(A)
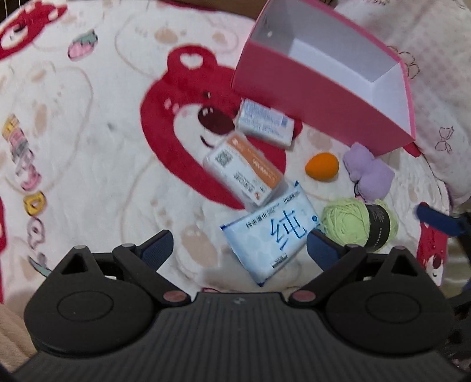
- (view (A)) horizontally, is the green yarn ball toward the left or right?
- right
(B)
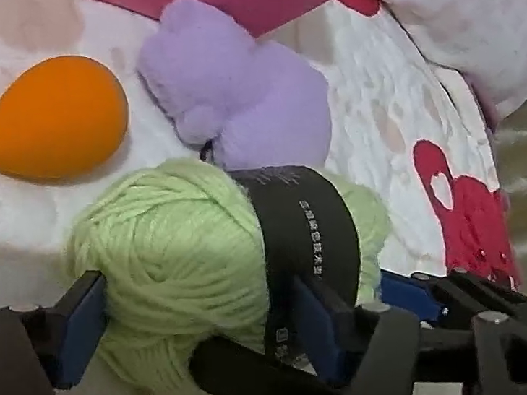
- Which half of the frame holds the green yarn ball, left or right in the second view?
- left
